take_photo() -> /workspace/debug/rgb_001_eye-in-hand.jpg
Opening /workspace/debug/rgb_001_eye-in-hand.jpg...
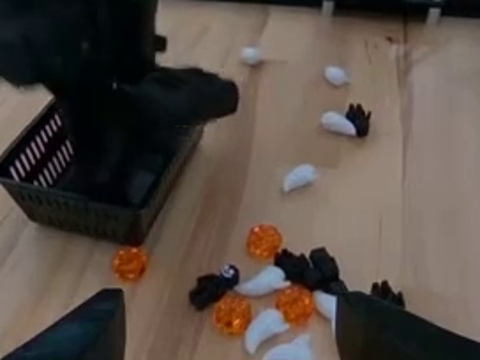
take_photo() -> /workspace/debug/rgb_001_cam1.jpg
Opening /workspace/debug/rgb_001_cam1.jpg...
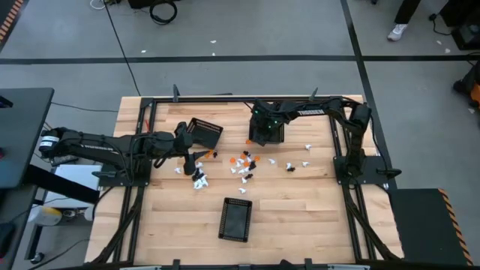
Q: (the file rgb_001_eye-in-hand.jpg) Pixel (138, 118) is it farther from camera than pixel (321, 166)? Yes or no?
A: no
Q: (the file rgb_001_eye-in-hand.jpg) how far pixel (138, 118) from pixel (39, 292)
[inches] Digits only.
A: 5.2
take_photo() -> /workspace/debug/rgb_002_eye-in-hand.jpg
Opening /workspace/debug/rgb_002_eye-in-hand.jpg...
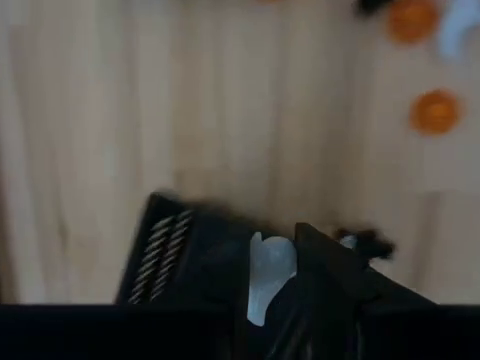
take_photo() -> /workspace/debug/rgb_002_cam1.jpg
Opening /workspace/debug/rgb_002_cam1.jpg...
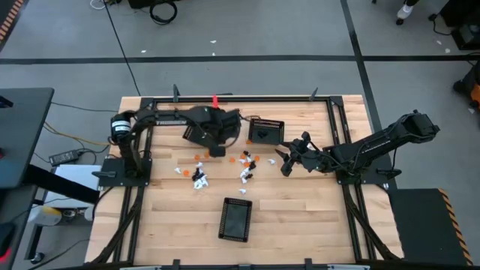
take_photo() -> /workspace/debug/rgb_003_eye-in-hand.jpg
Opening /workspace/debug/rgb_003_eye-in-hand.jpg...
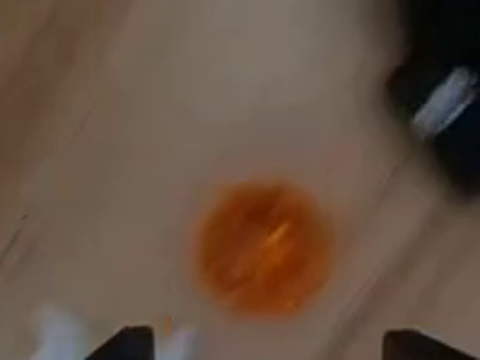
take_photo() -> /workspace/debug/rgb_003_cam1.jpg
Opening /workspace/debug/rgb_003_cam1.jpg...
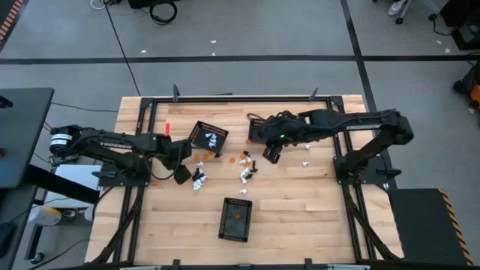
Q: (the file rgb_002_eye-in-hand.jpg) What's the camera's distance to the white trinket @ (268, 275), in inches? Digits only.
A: 4.0
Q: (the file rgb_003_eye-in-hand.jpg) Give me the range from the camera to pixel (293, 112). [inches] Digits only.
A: 5.3
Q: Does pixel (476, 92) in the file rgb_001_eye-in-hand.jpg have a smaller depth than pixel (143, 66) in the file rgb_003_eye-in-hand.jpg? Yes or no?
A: no
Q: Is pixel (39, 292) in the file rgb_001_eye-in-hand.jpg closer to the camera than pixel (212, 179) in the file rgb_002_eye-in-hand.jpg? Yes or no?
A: no
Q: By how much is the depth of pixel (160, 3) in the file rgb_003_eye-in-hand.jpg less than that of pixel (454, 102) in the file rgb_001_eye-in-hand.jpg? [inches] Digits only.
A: 15.3
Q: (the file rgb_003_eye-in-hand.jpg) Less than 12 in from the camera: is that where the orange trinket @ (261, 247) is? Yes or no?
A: yes
